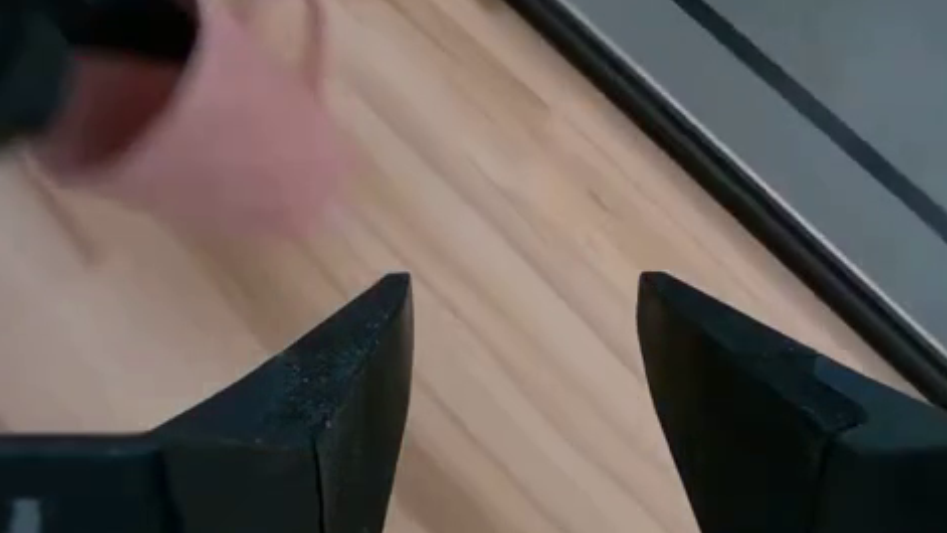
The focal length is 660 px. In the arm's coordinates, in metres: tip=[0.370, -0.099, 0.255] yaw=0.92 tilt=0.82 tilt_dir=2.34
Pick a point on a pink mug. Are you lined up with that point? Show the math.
Pink mug: at (198, 139)
Where the gripper would land, going straight down: (415, 435)
Offset right in the picture ≈ -0.090 m
Offset up in the picture ≈ 0.082 m
Picture right, in the arm's axes = (cos(yaw), sin(yaw)) = (cos(0.92), sin(0.92)) = (0.606, 0.796)
Picture up, in the arm's axes = (-sin(yaw), cos(yaw)) = (-0.796, 0.606)
Move = offset right × picture right + offset up × picture up = -0.090 × (0.606, 0.796) + 0.082 × (-0.796, 0.606) = (-0.120, -0.022) m
Goal = tip + move = (0.370, -0.099) + (-0.120, -0.022) = (0.250, -0.121) m
Distance to move = √((-0.120)² + (-0.022)²) = 0.122 m
Lined up (within 0.02 m)? 0.122 ≥ 0.02, so no
